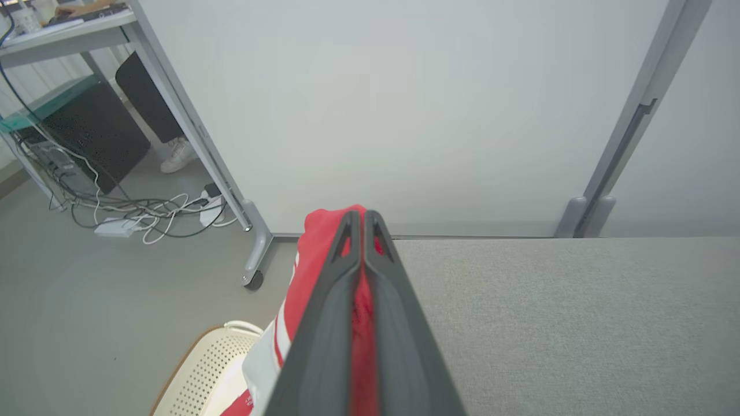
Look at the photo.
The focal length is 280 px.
distance from camera to point (270, 245): 1090 mm.
point-to-point distance point (390, 109)–point (306, 99): 195 mm.
point (306, 99) depth: 653 mm.
camera depth of point (666, 117): 554 mm.
depth offset point (127, 266) relative to point (284, 45): 572 mm.
straight-line distance point (425, 105) to point (284, 45): 320 mm.
Distance (point (270, 245), point (666, 117)): 1169 mm.
